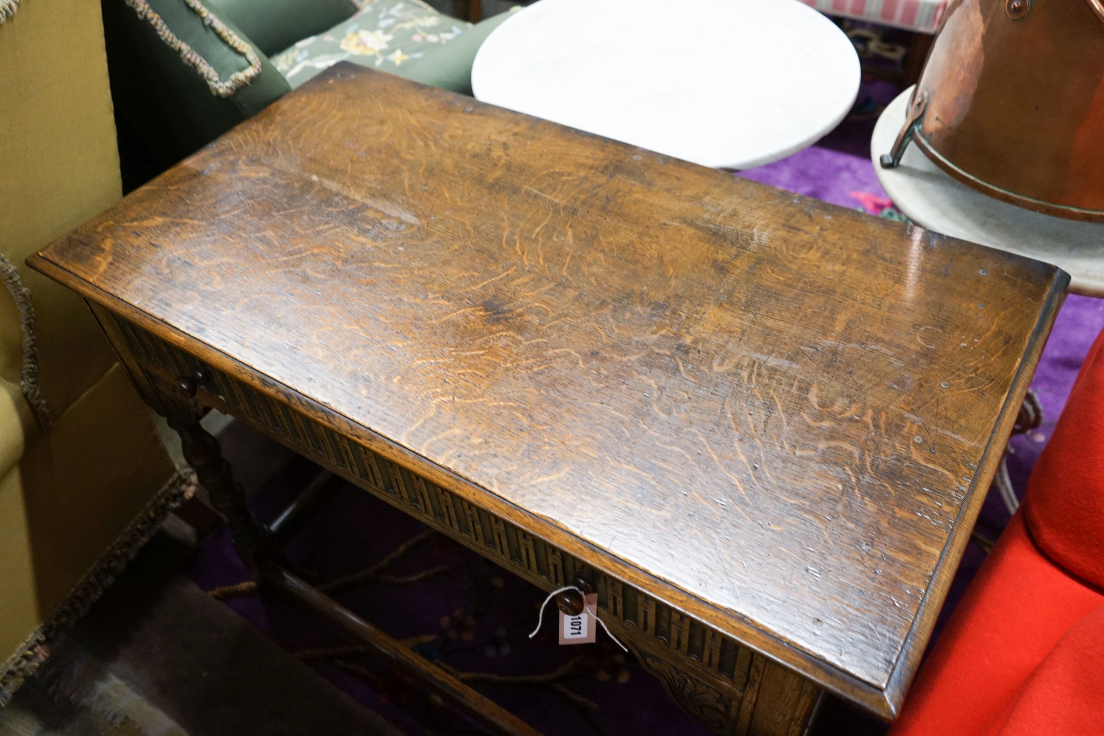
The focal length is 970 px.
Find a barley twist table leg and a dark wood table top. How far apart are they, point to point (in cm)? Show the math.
Barley twist table leg: at (220, 483), depth ≈ 124.1 cm
Dark wood table top: at (611, 350), depth ≈ 92.5 cm
Difference across the image ≈ 50.6 cm
Depth difference = 124.1 - 92.5 = 31.6 cm
Distance = √(difference across the image² + depth difference²) = √(50.6² + 31.6²) = 59.7 cm
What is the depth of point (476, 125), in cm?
120.2
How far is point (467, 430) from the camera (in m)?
0.867
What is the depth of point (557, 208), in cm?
107.7
